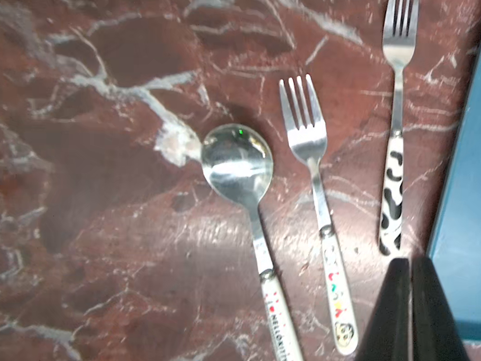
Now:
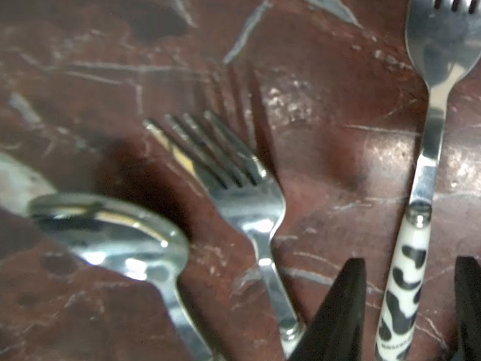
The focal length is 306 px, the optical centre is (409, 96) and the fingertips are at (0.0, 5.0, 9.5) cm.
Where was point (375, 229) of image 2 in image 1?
[373, 155]
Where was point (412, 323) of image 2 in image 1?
[400, 211]
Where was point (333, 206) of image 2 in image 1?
[351, 141]
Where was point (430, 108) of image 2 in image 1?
[396, 80]
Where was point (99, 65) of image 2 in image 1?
[247, 68]
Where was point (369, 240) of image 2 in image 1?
[370, 163]
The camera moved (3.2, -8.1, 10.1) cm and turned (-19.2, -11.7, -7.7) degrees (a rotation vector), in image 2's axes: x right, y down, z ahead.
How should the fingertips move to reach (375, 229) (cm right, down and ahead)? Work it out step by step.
Same point in image 1: (373, 155)
Lens distortion: small
With the camera's turn undone = (373, 155) rotated by (19.2, 11.7, 7.7) degrees = (436, 50)
Parallax in y = 50 − 229 = -179 px
Pixels from centre = 50 − 96 = -46 px
Depth = (focal length × move down − pixels from centre × move ahead) ÷ parallax = (306 × (-8.1) − (-46) × 10.1) ÷ (-179) = (-2478.6 − (-464.6)) ÷ (-179) = -2014 ÷ (-179) = 11.3 cm
Right of the camera ≈ -1.3 cm
Down from the camera ≈ 4.6 cm
Offset = (right, down, depth) − fingertips = (-1.3, 4.6, 11.3) − (0.0, 5.0, 9.5) = (-1.3, -0.4, 1.8) cm
Between the fingers? no
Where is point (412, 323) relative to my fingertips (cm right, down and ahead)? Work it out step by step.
Same point in image 1: (400, 211)
Lens distortion: small
With the camera's turn undone = (400, 211) rotated by (19.2, 11.7, 7.7) degrees = (454, 106)
Parallax in y = 106 − 323 = -217 px
Pixels from centre = 106 − 96 = 10 px
Depth = (focal length × move down − pixels from centre × move ahead) ÷ parallax = (306 × (-8.1) − 10 × 10.1) ÷ (-217) = (-2478.6 − 101) ÷ (-217) = -2579.6 ÷ (-217) = 11.9 cm
Right of the camera ≈ 0.1 cm
Down from the camera ≈ 8.3 cm
Offset = (right, down, depth) − fingertips = (0.1, 8.3, 11.9) − (0.0, 5.0, 9.5) = (0.1, 3.3, 2.4) cm
Between the fingers? no
